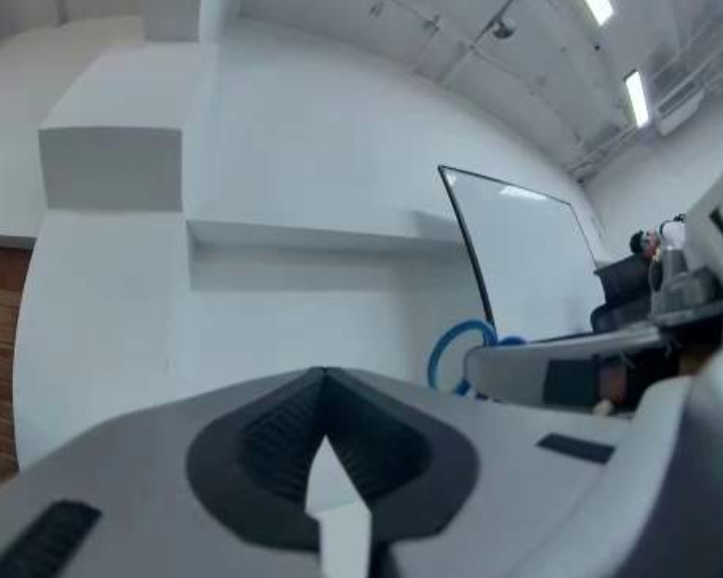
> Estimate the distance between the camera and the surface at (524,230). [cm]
92.6 cm.
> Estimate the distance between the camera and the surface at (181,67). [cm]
39.7 cm.
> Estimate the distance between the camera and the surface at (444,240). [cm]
93.4 cm.
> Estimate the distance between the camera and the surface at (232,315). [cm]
64.6 cm.
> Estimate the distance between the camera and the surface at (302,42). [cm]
99.7 cm.
